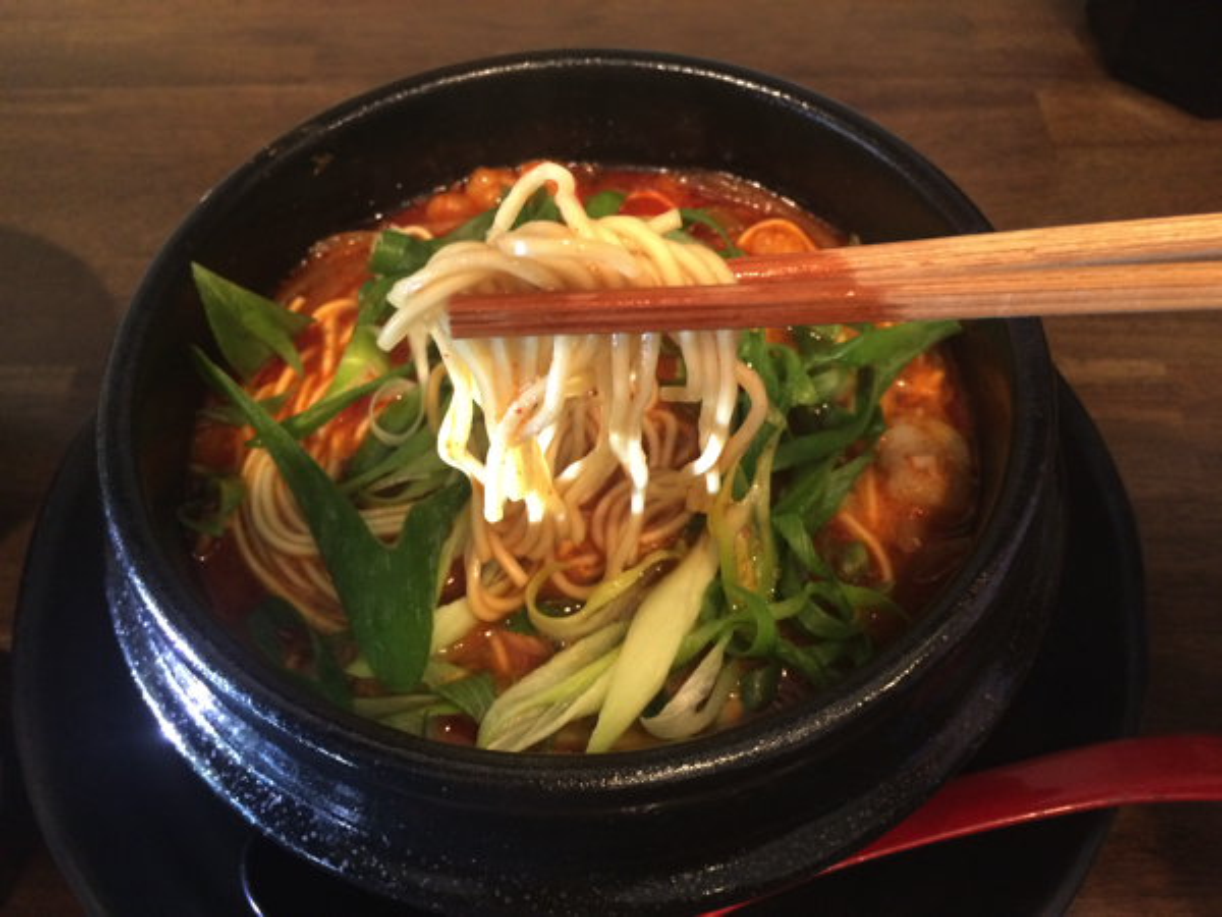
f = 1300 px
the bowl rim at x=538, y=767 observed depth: 21.7 centimetres
